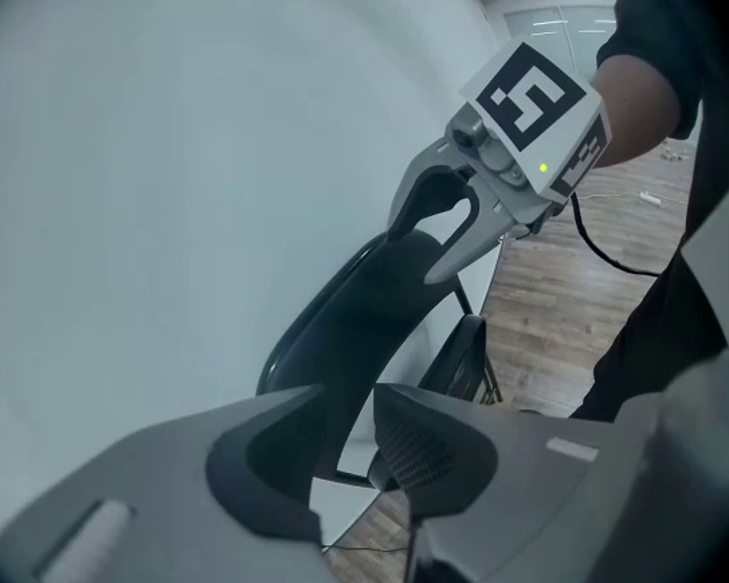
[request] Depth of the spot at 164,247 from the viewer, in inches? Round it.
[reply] About 5 inches.
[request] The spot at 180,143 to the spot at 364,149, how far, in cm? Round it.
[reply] About 24 centimeters.
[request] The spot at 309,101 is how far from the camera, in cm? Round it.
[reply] About 18 centimeters.
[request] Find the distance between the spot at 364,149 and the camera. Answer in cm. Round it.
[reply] About 26 centimeters.
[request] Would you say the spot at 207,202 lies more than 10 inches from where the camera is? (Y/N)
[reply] N.
